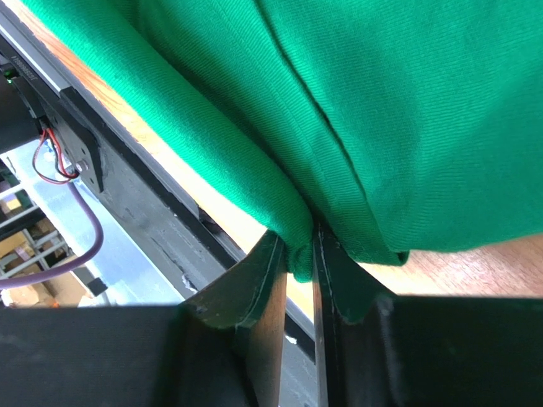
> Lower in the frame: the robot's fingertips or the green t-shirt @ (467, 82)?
the robot's fingertips
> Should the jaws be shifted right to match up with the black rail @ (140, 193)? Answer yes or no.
no
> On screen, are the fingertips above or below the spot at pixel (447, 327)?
above
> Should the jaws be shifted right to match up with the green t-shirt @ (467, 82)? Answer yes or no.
yes
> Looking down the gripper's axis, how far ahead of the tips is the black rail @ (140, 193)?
0.102 metres
